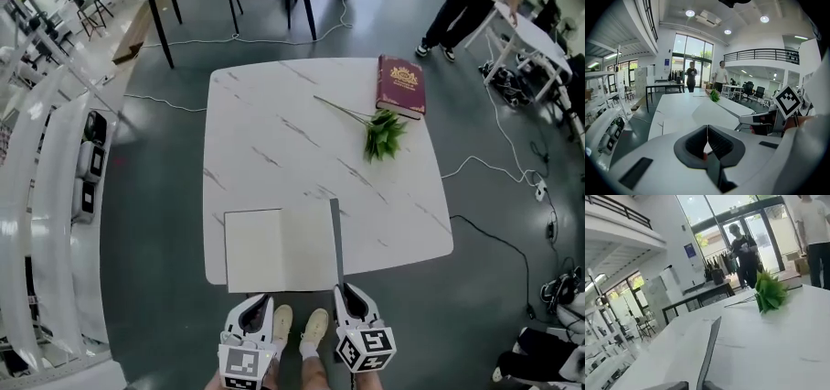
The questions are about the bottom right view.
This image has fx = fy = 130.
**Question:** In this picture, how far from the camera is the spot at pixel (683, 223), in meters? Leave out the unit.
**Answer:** 4.59

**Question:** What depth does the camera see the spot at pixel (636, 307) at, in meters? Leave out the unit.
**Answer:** 5.35

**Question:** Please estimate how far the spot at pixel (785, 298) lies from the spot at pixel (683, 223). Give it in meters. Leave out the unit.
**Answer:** 4.99

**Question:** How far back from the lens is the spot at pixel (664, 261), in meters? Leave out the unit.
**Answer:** 4.82

